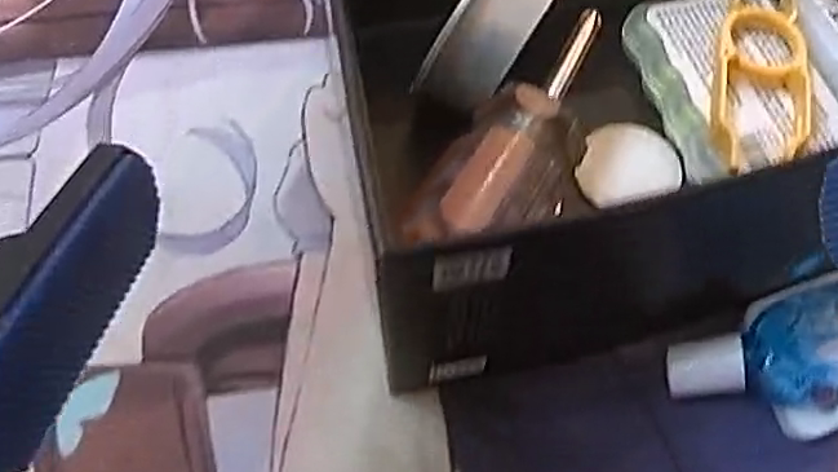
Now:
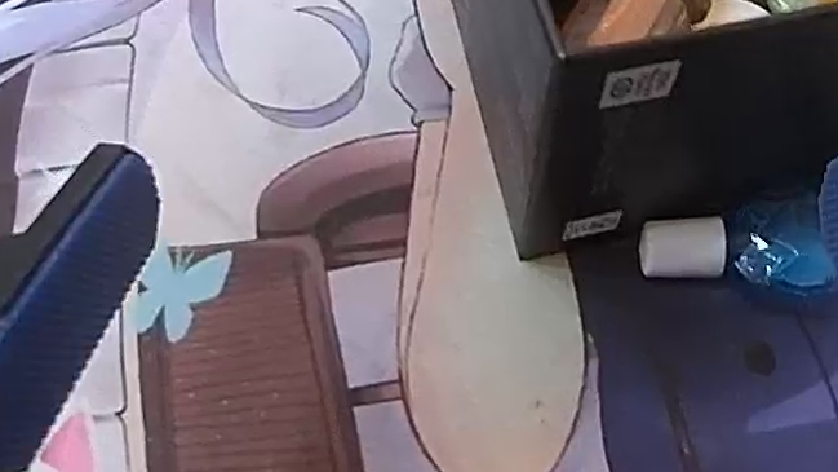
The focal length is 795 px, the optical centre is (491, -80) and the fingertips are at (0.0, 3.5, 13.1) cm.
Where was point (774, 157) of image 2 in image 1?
[646, 307]
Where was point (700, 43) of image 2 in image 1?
[532, 233]
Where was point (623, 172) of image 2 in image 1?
[479, 326]
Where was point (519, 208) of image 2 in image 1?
[389, 346]
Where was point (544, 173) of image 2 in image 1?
[395, 332]
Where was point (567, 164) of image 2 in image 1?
[416, 325]
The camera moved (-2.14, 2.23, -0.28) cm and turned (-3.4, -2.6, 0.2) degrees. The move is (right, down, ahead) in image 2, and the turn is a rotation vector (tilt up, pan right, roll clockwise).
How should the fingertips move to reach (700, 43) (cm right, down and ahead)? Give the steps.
In image 1: (532, 233)
Lens distortion: too large to triangulate
Estimated depth ≈ 12.1 cm
Right of the camera = (x - centre x) * depth / focal length = (700 - 491) * 12.1 / 795 = 3.2 cm
Down from the camera = (y - centre y) * depth / focal length = (43 - (-80)) * 12.1 / 795 = 1.9 cm
Offset = (right, down, depth) - fingertips = (3.2, 1.9, 12.1) - (0.0, 3.5, 13.1) = (3.2, -1.6, -1.0) cm
Would the fingertips close on that exact spot? maybe
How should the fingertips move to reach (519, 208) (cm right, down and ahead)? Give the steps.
In image 1: (389, 346)
Lens distortion: too large to triangulate
Estimated depth ≈ 15.7 cm
Right of the camera ≈ 0.6 cm
Down from the camera ≈ 6.0 cm
Offset = (right, down, depth) - fingertips = (0.6, 6.0, 15.7) - (0.0, 3.5, 13.1) = (0.6, 2.5, 2.6) cm
Would the fingertips close on that exact spot? no
